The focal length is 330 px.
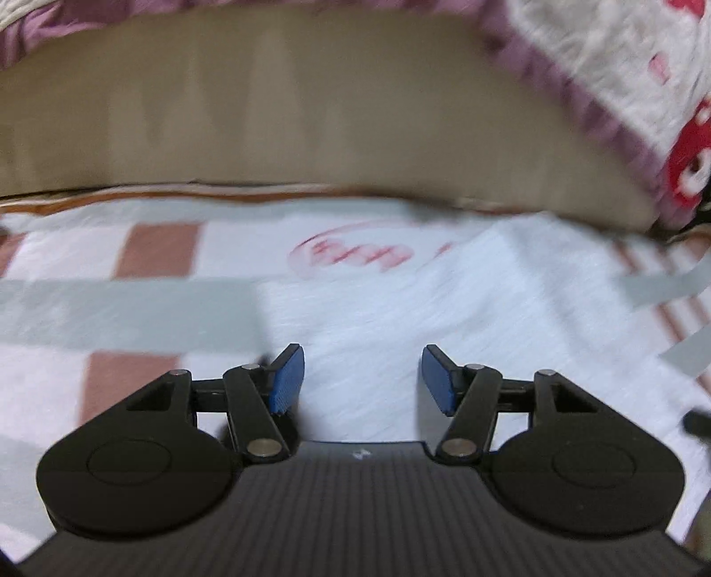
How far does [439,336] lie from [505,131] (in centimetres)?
26.5

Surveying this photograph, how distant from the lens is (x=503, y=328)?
0.21 metres

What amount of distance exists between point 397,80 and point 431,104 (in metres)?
0.04

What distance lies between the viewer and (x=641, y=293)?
1.083 ft

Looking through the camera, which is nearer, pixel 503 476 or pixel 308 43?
pixel 503 476

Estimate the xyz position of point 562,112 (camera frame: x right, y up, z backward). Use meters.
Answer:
(0.245, 0.196, -0.308)

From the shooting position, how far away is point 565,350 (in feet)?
0.68

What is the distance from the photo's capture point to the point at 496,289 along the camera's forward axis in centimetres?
24.0

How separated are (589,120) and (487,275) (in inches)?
10.48

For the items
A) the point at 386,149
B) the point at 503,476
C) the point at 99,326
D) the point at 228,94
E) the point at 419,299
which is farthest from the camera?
the point at 386,149

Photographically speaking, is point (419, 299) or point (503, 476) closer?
point (503, 476)

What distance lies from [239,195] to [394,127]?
16.4 cm

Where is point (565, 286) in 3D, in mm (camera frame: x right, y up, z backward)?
(191, -11, -265)

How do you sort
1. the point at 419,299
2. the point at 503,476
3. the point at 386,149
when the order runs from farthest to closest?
the point at 386,149
the point at 419,299
the point at 503,476

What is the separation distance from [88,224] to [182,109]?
13.5 cm

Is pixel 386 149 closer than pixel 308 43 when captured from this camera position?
No

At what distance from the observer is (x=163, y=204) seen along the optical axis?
24.2cm

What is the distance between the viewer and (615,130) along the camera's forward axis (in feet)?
0.95

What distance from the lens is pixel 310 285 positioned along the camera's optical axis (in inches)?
8.16

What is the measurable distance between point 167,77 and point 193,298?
0.21 meters

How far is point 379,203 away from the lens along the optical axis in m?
0.31

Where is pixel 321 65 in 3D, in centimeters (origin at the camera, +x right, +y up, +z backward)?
(-3.3, 18.6, -25.0)

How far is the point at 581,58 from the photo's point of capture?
247mm
